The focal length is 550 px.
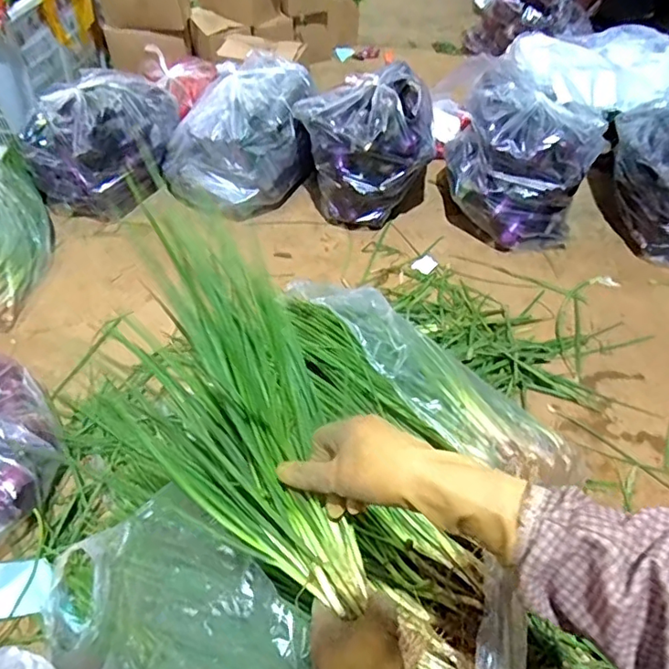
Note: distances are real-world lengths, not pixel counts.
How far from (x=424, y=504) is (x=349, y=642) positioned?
11.1cm

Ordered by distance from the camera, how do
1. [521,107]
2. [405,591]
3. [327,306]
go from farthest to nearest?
[521,107] > [327,306] > [405,591]

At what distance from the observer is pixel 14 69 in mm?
1444

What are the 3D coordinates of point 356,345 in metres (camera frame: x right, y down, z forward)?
(0.028, 0.015, 0.697)

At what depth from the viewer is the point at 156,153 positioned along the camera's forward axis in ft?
4.50

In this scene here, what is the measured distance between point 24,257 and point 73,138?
0.30 m

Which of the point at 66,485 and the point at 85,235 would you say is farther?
the point at 85,235

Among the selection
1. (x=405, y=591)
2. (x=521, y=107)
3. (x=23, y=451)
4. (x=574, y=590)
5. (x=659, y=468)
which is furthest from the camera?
(x=521, y=107)

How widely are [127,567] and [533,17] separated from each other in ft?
6.50

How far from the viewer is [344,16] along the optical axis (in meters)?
2.01

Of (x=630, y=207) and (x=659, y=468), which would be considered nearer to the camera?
(x=659, y=468)

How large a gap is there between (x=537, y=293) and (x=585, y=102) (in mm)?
520

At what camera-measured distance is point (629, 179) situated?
126.6 cm

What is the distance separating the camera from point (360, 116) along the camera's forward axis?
123.9 cm

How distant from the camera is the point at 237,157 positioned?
4.241ft

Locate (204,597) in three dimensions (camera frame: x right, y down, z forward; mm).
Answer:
(-133, 268, 558)

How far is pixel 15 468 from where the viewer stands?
0.83 m

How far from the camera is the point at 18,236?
1.21m

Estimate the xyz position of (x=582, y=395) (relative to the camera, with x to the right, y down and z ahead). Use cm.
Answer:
(46.7, 11.4, 103.2)

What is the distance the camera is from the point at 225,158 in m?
1.31

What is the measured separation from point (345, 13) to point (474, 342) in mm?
1532

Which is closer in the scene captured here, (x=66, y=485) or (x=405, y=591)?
(x=405, y=591)

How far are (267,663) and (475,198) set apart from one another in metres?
1.07
